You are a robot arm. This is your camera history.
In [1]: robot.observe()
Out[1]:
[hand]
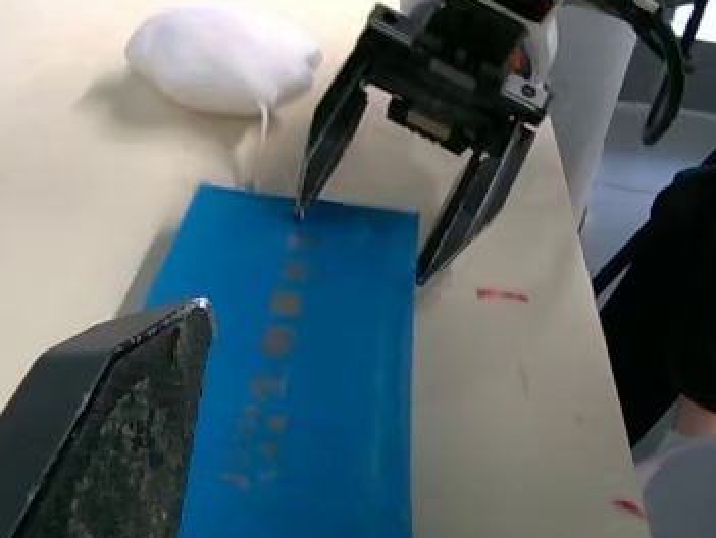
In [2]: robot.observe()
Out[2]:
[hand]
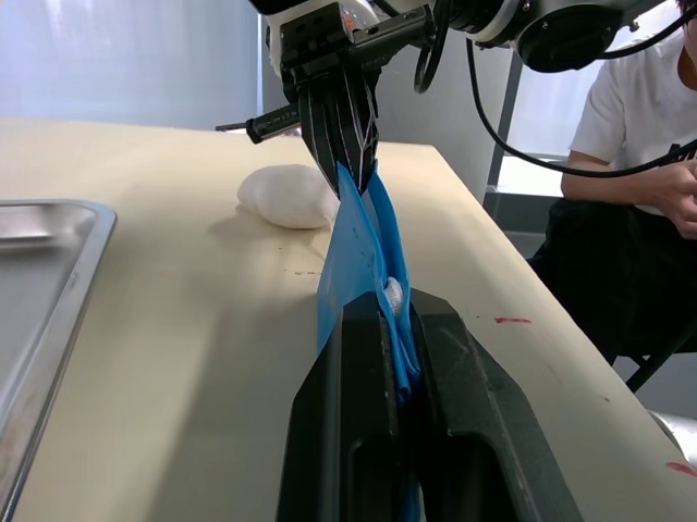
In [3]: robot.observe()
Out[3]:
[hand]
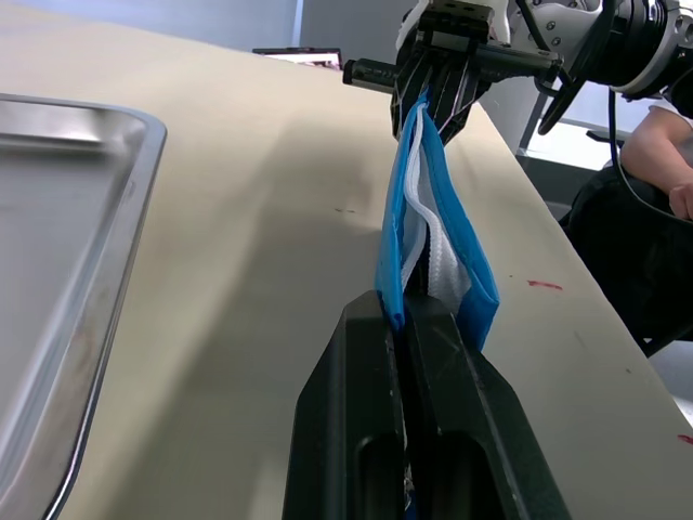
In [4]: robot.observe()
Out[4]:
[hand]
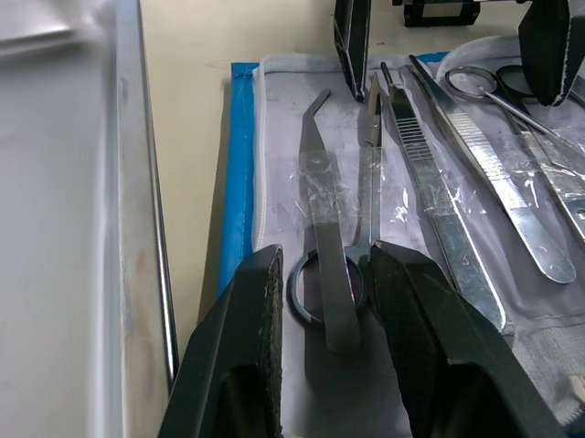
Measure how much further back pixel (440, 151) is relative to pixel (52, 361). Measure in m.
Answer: 0.030 m
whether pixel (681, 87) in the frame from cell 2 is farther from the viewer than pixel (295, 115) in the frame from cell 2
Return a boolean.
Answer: True
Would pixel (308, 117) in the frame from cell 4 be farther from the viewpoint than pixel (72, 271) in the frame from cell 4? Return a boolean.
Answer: True
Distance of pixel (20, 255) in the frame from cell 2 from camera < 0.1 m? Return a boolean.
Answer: False
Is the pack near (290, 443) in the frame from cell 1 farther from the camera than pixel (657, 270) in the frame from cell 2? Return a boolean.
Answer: False
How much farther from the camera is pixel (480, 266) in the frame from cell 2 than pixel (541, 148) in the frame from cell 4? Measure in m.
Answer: 0.162 m
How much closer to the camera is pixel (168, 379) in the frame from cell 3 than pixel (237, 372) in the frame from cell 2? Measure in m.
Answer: 0.035 m
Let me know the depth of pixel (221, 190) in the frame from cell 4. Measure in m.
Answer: 0.132 m
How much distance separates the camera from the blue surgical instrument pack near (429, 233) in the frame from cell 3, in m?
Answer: 0.099 m
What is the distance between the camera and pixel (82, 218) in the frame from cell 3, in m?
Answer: 0.214 m
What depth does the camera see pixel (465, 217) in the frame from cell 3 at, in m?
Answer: 0.103 m
